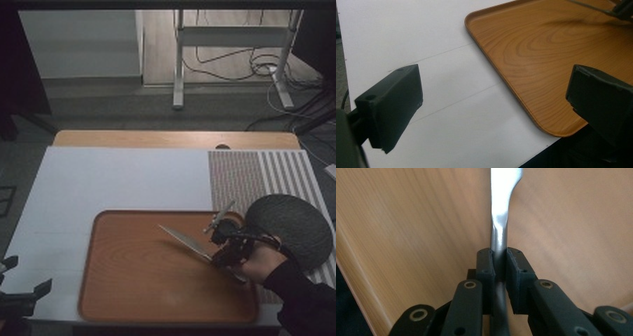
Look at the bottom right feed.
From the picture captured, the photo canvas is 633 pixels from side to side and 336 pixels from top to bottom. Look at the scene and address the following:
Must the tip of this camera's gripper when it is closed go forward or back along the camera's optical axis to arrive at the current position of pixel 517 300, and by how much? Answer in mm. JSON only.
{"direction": "back", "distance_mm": 43}

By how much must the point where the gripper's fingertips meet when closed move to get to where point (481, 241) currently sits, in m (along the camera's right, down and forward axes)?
(-0.011, -0.016, 0.016)

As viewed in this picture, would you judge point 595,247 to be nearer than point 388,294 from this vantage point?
Yes

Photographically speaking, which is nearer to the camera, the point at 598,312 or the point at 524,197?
the point at 598,312

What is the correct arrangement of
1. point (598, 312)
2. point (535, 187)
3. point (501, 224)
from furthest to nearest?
1. point (535, 187)
2. point (501, 224)
3. point (598, 312)

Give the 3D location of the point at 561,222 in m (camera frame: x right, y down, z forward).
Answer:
(0.061, -0.023, 0.120)

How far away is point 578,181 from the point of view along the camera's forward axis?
0.118 m

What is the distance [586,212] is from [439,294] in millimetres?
138

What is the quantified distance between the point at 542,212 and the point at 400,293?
0.143 meters

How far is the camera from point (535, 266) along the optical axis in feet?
0.403

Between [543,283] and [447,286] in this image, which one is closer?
[543,283]

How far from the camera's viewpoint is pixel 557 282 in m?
0.120

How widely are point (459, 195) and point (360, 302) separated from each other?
0.136 m

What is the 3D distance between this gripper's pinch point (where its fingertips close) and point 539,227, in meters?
0.045

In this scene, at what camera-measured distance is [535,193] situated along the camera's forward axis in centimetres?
12.3

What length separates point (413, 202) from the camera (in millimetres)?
138

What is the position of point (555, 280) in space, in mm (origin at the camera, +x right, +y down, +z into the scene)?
(57, 23, 120)

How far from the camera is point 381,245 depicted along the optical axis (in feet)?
0.469

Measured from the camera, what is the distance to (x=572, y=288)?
4.68 inches

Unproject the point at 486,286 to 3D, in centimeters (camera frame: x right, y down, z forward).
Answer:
(0.1, 1.6, 7.1)

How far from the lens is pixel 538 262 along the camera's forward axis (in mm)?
122

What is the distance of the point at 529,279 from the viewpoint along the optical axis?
0.068 metres

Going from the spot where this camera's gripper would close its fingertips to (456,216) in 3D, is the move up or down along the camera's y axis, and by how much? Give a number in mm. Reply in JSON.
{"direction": "up", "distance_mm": 38}

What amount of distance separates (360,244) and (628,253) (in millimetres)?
230

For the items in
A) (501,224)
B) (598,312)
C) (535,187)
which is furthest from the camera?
(535,187)

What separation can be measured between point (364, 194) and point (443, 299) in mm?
126

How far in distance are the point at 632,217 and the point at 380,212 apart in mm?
211
